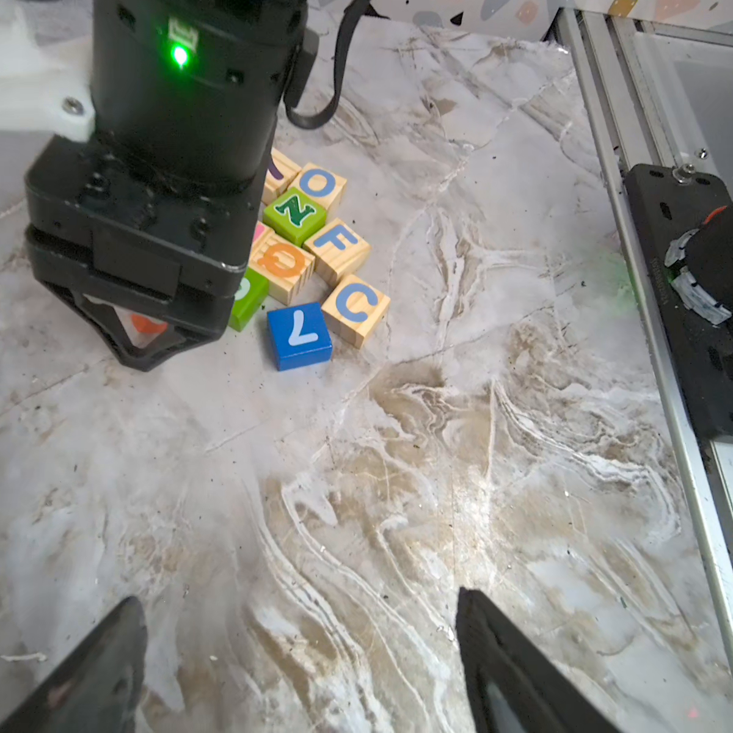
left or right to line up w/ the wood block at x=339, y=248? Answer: Right
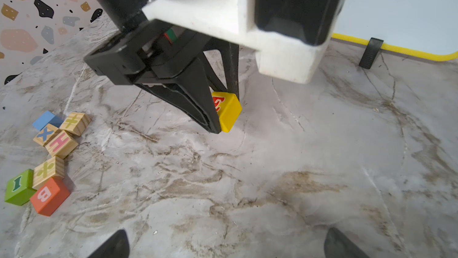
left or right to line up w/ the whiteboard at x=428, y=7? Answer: Right
